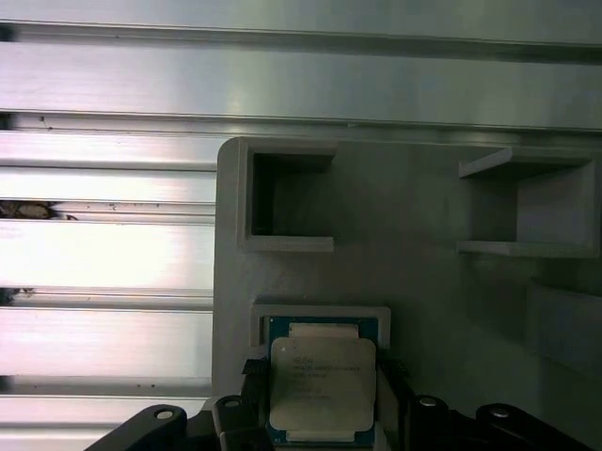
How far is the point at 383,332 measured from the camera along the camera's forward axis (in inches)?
5.95

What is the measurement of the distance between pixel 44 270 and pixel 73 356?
4.2cm

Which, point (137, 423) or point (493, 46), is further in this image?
point (493, 46)

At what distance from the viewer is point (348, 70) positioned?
6.70 inches

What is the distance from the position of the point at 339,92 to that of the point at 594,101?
0.398 feet

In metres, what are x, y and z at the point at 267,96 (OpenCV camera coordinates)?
(-0.015, -0.061, 0.169)

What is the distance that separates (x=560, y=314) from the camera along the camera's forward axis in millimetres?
150

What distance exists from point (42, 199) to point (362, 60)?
159 mm

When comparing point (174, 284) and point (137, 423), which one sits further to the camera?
point (174, 284)

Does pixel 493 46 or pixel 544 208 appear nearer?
pixel 544 208

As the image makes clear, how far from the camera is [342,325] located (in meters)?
0.152

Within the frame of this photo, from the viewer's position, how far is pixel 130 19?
0.547 ft

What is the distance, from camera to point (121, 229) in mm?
168

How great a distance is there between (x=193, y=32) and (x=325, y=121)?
0.073 m

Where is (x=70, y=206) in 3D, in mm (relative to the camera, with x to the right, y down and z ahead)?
(-106, -11, 169)

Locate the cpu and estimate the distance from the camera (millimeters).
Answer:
[322,376], 144 millimeters

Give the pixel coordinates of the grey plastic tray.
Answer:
[423, 282]

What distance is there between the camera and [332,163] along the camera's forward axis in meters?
0.164

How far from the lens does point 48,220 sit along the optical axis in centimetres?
16.8
